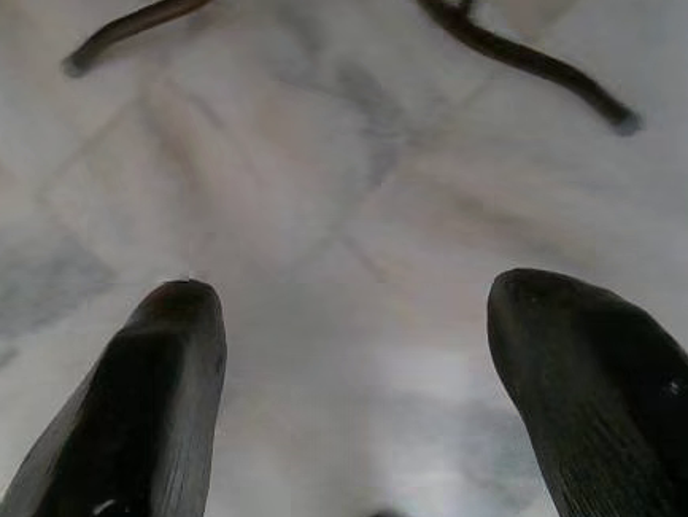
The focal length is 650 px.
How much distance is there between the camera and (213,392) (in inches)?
3.89

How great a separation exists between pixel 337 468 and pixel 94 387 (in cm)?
59.6

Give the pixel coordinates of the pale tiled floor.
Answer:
[307,193]

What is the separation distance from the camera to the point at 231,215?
0.688 metres

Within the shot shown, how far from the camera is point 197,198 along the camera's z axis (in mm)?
695

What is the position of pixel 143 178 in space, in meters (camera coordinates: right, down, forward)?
(-0.224, -0.089, 0.706)

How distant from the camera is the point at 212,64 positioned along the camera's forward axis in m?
0.752

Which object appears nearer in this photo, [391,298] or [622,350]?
[622,350]

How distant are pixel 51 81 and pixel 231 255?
1.083 feet

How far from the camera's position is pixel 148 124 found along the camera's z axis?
73.1 cm

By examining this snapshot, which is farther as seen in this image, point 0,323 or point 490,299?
point 0,323

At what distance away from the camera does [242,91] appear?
2.415 feet

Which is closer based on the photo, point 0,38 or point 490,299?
point 490,299

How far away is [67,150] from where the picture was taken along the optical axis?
0.729 metres

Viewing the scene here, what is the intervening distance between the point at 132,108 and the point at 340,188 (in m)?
0.269

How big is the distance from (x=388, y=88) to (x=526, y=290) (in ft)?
2.167

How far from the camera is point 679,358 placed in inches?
2.81

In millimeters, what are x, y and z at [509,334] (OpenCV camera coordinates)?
(25, 12, 100)
